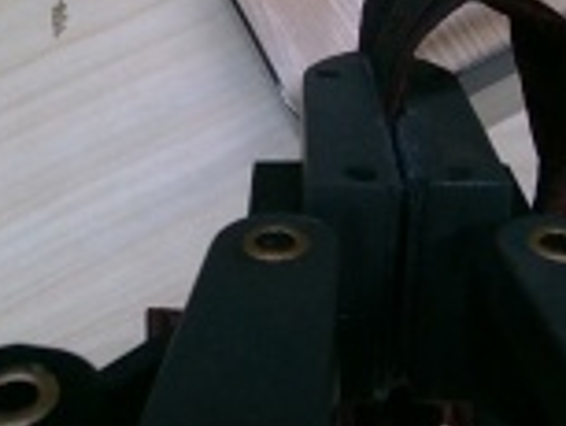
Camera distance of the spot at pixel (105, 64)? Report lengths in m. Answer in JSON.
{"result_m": 0.295}

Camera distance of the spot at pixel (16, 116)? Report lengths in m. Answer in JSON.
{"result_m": 0.294}

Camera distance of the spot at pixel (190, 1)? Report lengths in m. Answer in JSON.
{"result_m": 0.297}

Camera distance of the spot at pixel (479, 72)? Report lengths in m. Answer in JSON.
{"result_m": 0.258}

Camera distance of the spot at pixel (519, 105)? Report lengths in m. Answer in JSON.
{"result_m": 0.273}

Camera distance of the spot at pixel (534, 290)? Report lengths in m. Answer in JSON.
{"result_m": 0.071}

